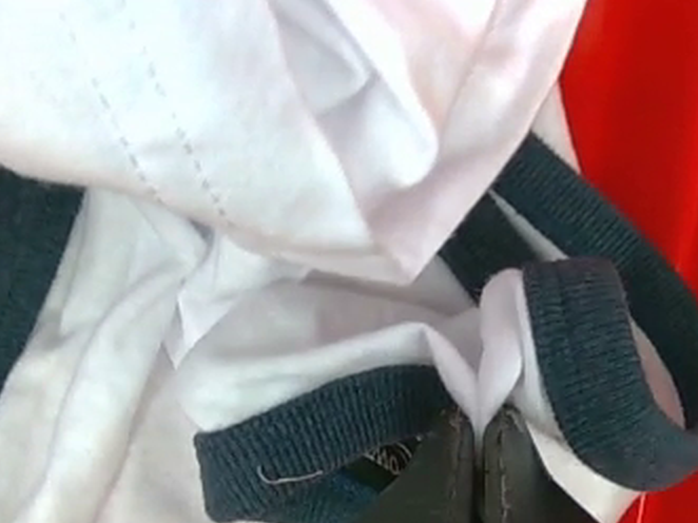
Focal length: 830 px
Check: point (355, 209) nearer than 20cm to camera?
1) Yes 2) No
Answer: 1)
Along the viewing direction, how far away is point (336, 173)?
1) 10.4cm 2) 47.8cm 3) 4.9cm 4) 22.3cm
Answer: 1)
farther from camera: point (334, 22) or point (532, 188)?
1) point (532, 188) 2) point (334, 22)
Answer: 1)
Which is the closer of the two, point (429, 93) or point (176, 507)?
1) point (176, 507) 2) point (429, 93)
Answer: 2)
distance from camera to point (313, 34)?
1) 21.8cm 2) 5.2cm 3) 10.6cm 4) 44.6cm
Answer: 3)
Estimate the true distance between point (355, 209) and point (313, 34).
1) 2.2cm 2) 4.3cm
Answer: 1)
